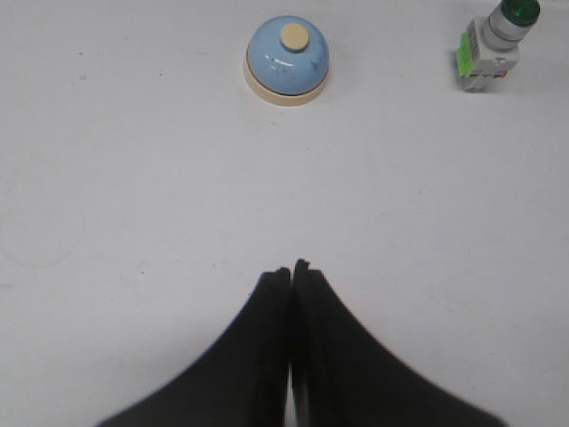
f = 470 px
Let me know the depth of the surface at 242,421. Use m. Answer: 0.061 meters
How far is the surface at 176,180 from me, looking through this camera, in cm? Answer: 31.9 centimeters
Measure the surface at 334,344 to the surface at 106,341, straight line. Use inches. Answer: 9.3 inches
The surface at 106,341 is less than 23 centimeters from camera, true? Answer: no
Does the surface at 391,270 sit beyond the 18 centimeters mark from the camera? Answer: yes
